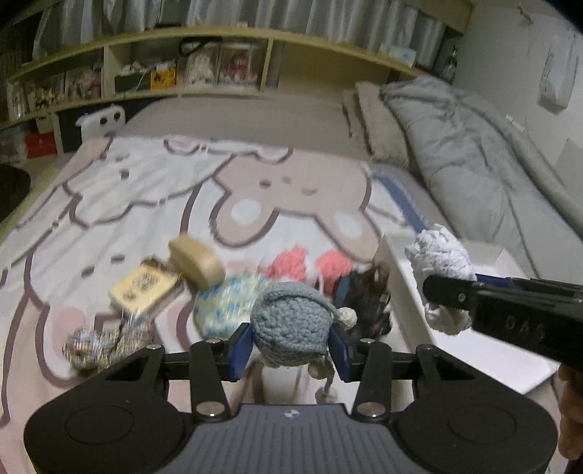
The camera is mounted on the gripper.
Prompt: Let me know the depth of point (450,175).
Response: 58.5 centimetres

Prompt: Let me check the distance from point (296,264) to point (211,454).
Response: 26.1 centimetres

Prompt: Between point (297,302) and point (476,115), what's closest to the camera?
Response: point (297,302)

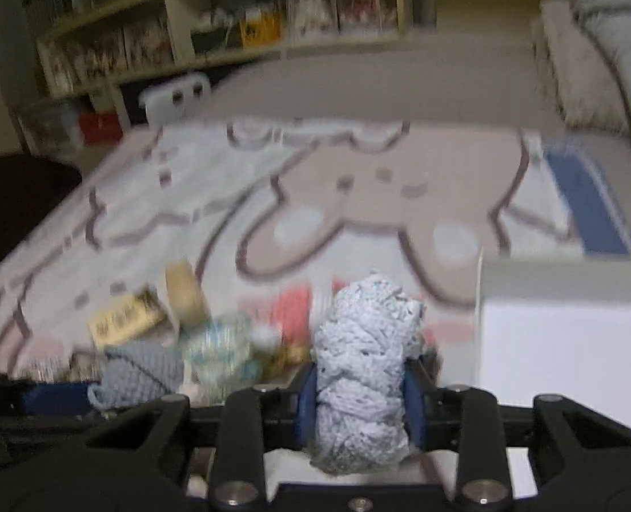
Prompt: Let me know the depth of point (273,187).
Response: 54.0 centimetres

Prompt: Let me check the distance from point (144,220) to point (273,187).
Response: 17.6 centimetres

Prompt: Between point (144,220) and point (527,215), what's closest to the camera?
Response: point (527,215)

